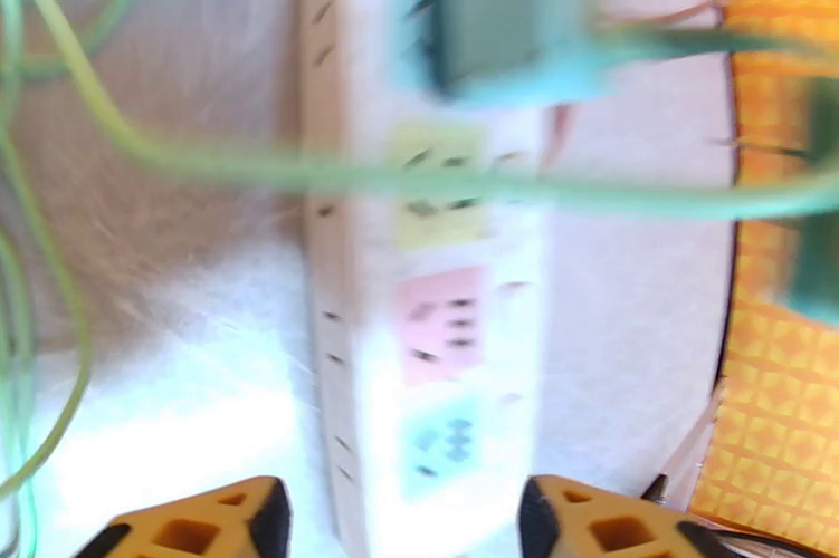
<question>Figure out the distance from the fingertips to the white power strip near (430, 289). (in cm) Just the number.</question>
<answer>5.8</answer>
